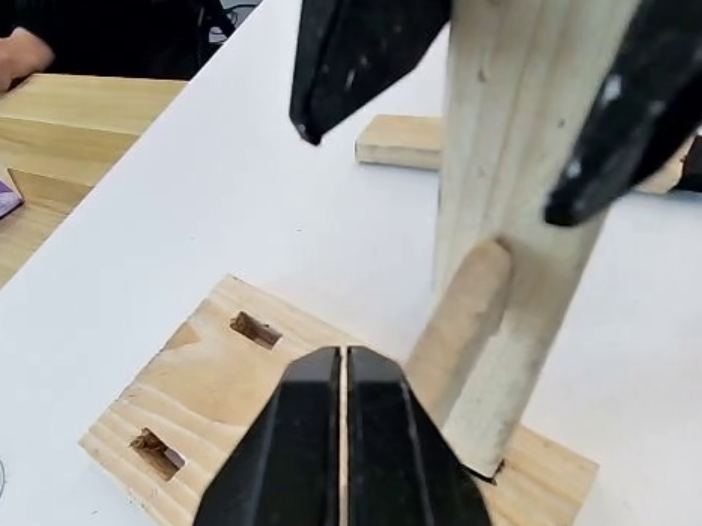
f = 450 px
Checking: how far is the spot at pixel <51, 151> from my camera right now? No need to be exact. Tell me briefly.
The distance from the camera to the spot at pixel <51, 151> is 21 inches.

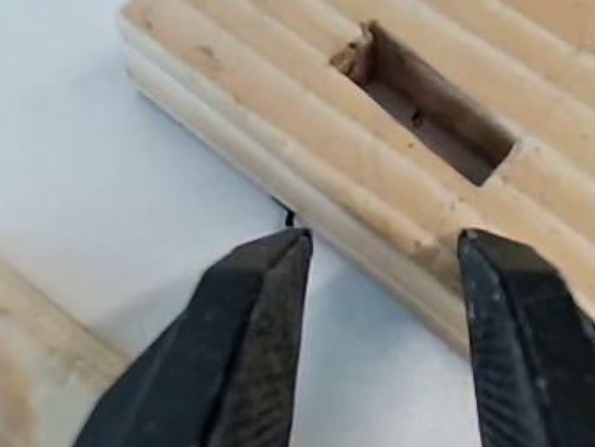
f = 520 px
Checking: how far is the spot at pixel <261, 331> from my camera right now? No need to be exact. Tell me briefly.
The distance from the camera to the spot at pixel <261, 331> is 3 inches.

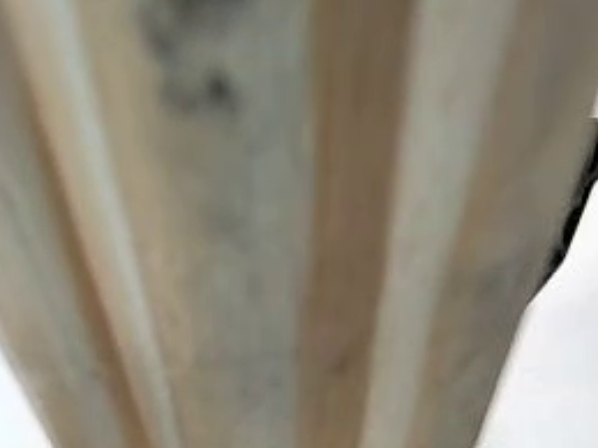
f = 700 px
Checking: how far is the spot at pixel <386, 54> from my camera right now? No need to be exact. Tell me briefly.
The distance from the camera to the spot at pixel <386, 54> is 2 inches.

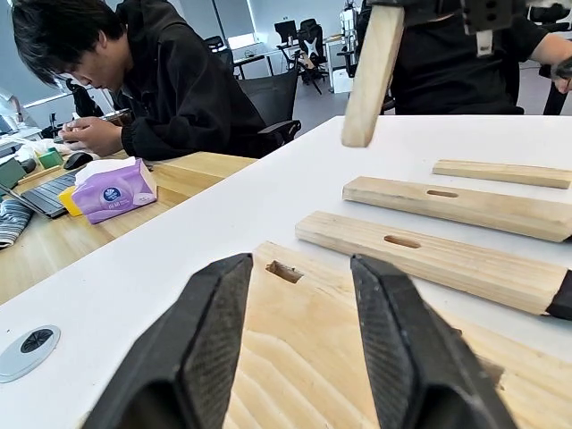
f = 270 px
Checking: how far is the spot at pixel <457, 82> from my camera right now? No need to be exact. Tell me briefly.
The distance from the camera to the spot at pixel <457, 82> is 35 inches.

